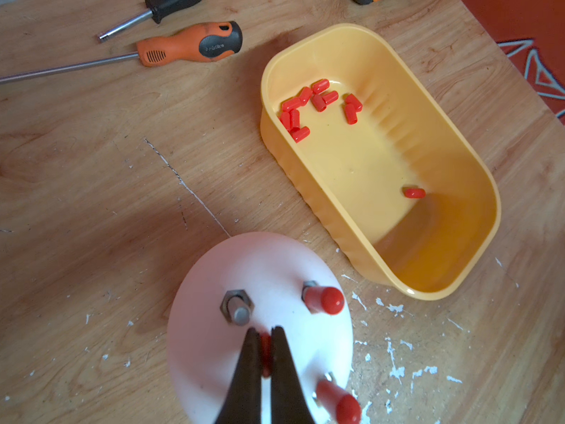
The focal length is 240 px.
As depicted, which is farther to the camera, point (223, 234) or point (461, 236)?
point (461, 236)

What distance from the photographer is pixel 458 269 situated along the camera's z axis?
0.222m

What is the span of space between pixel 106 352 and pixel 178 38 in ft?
0.914

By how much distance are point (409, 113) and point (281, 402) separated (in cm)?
30.1

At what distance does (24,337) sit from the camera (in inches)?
6.60

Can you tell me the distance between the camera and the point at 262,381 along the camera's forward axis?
99mm

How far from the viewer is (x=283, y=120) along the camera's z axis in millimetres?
265

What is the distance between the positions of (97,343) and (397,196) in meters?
0.328

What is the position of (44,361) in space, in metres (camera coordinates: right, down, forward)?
(-0.180, 0.106, 0.169)

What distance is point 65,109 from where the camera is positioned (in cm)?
20.8

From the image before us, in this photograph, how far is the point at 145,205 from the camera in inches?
8.37

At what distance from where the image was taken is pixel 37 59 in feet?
0.688

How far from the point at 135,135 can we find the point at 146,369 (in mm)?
196

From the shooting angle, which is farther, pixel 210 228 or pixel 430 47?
pixel 430 47

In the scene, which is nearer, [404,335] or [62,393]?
[62,393]

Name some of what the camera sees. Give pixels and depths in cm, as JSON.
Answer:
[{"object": "bare screw", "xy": [238, 313], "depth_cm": 10.3}, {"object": "orange-handled screwdriver", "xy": [189, 44], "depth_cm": 23.5}, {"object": "yellow tray", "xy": [307, 191], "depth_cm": 23.6}, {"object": "loose sleeves", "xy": [320, 97], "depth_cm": 28.3}]

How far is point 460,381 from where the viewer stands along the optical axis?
26.9 cm

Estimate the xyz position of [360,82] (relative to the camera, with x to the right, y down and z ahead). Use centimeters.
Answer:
(9.4, -14.8, 29.4)
